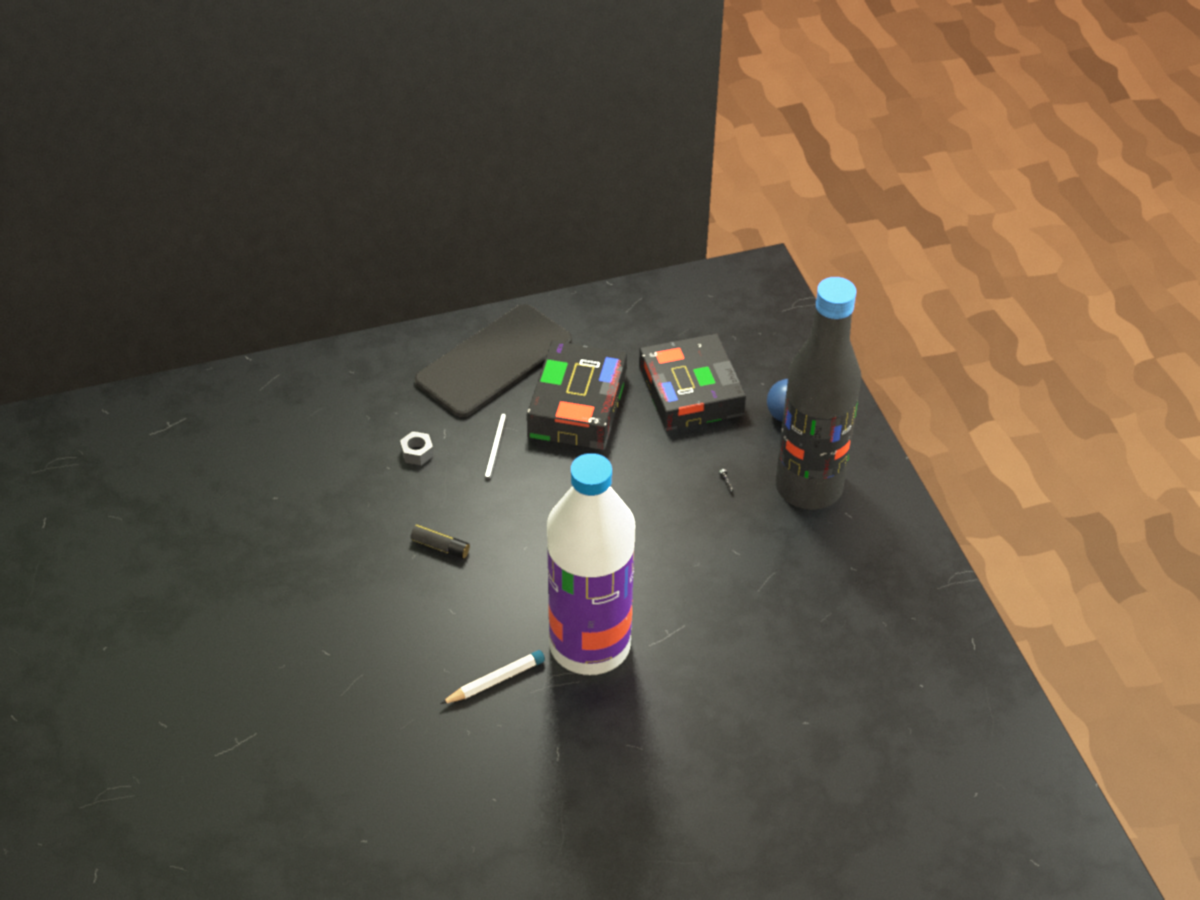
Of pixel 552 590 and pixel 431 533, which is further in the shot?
pixel 431 533

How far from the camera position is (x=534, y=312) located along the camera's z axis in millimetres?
1737

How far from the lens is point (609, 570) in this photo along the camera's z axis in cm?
137.0

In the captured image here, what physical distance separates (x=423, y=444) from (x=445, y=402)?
0.053m

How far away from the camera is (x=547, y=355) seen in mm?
1665

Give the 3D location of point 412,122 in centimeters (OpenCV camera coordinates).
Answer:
(-19.1, -33.4, 185.6)

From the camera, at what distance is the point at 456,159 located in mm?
1908

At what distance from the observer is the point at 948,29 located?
354.1 centimetres

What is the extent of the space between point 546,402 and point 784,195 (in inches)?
65.57

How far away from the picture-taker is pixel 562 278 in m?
2.079

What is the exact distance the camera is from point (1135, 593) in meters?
2.605

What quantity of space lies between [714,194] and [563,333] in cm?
153.5

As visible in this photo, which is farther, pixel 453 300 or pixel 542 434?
pixel 453 300

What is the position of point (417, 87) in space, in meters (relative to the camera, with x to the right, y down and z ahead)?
(-0.183, -0.364, 1.827)

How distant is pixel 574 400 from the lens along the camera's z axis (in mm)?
1627

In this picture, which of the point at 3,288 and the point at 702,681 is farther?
the point at 3,288

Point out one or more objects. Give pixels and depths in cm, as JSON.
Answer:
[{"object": "bottle", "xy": [590, 571], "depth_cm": 136.5}]

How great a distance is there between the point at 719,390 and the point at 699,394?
19 mm
